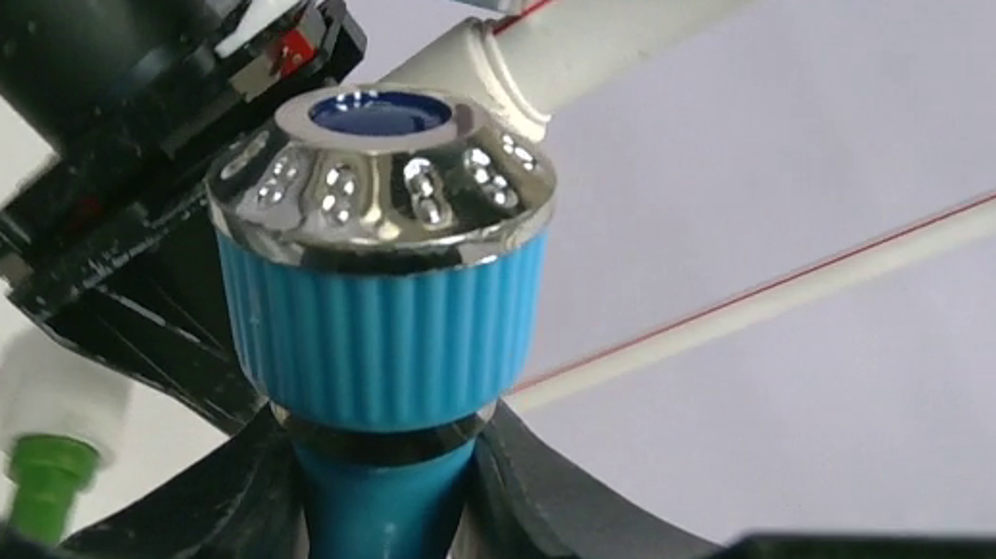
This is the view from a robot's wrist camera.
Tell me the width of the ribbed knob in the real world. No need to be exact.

38 millimetres

